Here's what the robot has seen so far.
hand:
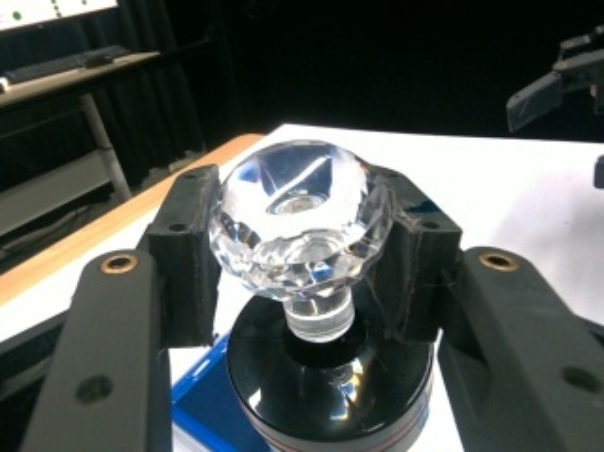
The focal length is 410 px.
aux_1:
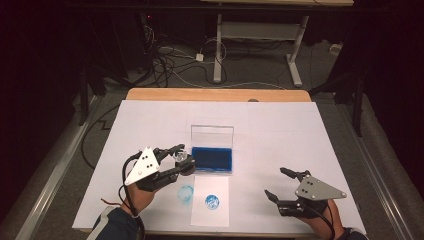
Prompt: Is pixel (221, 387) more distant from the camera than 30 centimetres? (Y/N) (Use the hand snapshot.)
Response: N

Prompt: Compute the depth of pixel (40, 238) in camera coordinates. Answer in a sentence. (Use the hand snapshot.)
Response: It's 162.5 centimetres away.

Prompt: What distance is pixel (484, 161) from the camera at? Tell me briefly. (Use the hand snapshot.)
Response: Somewhere near 49.5 centimetres.

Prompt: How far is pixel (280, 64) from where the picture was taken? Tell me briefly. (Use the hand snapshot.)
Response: 137.4 centimetres.

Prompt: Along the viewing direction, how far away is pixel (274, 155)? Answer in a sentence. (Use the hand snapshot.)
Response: It's roughly 9.2 centimetres from the lens.

